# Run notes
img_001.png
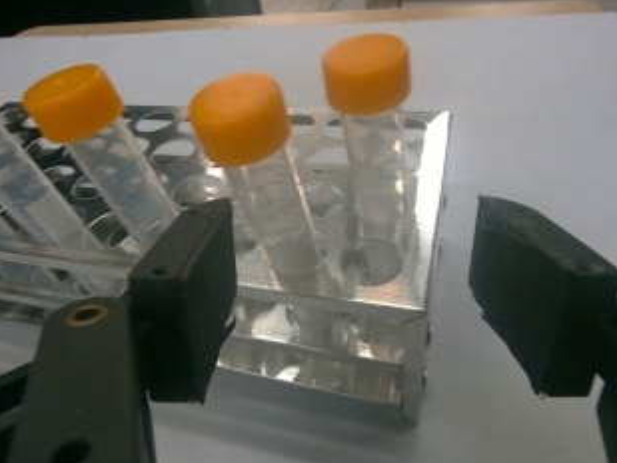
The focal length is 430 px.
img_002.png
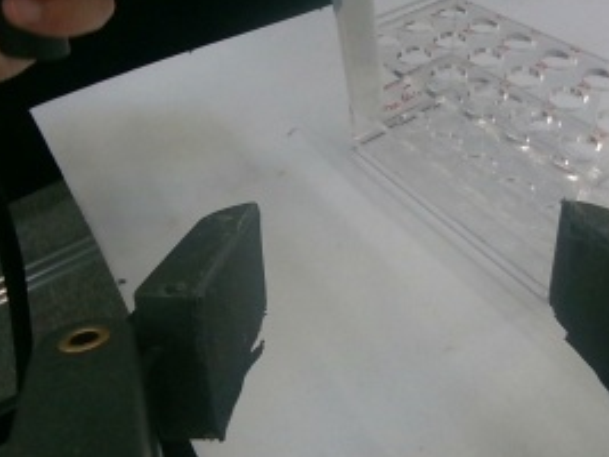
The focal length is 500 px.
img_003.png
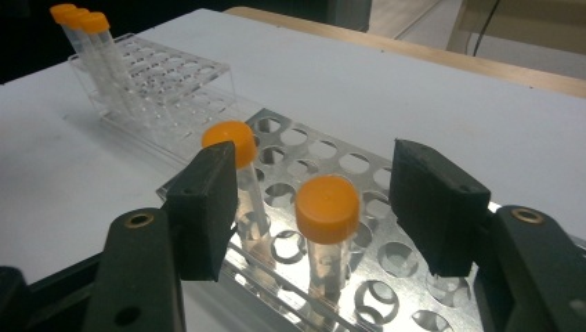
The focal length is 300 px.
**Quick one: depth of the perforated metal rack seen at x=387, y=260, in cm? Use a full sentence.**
The distance from the camera to the perforated metal rack seen at x=387, y=260 comes out to 14.1 cm.

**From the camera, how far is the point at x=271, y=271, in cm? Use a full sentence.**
Relative to the camera, the point at x=271, y=271 sits at a depth of 14.0 cm.

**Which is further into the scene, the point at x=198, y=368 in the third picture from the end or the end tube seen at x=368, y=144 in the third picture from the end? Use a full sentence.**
Of the pair the point at x=198, y=368 in the third picture from the end and the end tube seen at x=368, y=144 in the third picture from the end, the one farther out is the end tube seen at x=368, y=144 in the third picture from the end.

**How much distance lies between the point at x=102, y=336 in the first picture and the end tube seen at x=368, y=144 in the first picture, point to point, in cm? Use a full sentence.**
The real-world distance between the point at x=102, y=336 in the first picture and the end tube seen at x=368, y=144 in the first picture is approximately 7.7 cm.

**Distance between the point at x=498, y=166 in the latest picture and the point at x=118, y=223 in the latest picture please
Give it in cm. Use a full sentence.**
distance from the point at x=498, y=166 in the latest picture to the point at x=118, y=223 in the latest picture is roughly 31.8 cm

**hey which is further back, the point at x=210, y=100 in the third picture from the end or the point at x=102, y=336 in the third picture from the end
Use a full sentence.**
Depth comparison of the point at x=210, y=100 in the third picture from the end and the point at x=102, y=336 in the third picture from the end: the farther is the point at x=210, y=100 in the third picture from the end.

